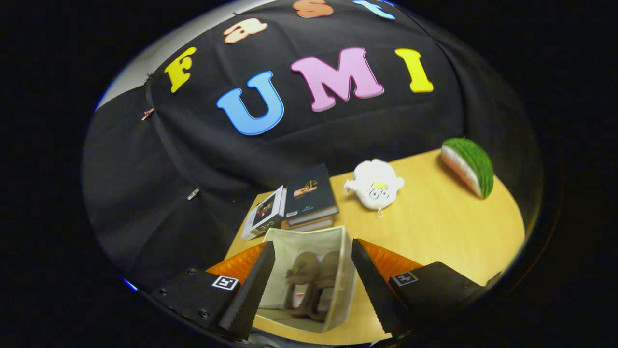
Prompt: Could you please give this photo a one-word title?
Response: Tabletop

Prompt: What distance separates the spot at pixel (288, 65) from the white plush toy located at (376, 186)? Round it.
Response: 67 cm.

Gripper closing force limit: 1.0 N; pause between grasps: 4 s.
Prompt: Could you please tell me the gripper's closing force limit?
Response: 1.0 N

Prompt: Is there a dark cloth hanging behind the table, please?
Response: Yes, there is.

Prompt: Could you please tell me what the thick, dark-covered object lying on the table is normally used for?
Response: Reading

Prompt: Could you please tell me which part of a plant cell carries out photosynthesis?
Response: The chloroplast

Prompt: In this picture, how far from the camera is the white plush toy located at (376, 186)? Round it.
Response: 46 cm.

